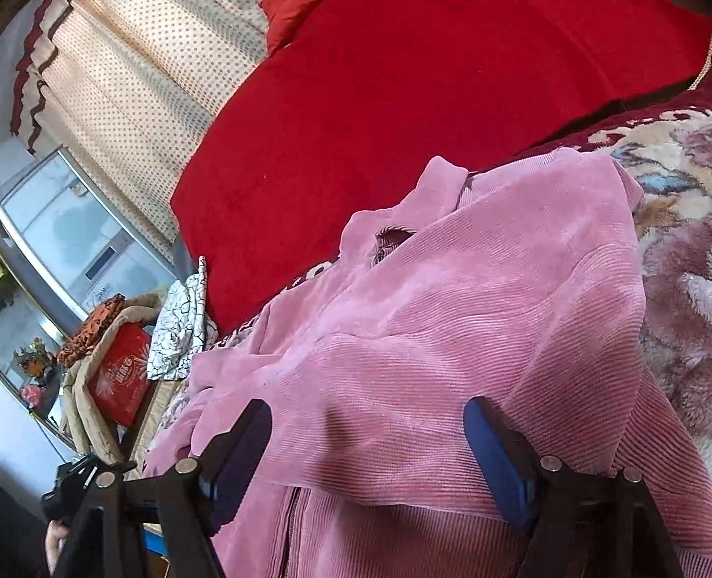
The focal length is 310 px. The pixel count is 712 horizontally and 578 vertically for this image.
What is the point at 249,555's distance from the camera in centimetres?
12.5

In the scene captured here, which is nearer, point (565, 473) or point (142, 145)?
point (565, 473)

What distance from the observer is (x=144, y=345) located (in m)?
0.788

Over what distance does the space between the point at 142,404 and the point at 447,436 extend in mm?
953

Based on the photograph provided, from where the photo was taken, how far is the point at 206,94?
2.613 ft

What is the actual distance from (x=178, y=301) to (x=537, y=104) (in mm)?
972

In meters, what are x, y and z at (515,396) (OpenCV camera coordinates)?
(0.056, 0.037, 0.093)

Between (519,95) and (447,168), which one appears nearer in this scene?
(447,168)

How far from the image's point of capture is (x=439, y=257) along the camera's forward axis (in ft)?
0.577

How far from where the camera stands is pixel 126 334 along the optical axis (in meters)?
0.745

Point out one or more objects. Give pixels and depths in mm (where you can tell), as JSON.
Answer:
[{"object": "red bag", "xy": [119, 377], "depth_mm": 684}, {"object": "large pink corduroy jacket", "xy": [460, 316], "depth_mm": 136}, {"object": "floral blanket", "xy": [701, 286]}]

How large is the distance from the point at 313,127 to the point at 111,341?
0.788m

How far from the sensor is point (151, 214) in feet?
3.796

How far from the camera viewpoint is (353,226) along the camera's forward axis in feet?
1.126

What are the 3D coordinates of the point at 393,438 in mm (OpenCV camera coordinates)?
(15, 61, 114)

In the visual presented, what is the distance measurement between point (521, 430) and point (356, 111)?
0.518 metres

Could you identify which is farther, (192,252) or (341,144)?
(192,252)

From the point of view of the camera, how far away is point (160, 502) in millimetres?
51
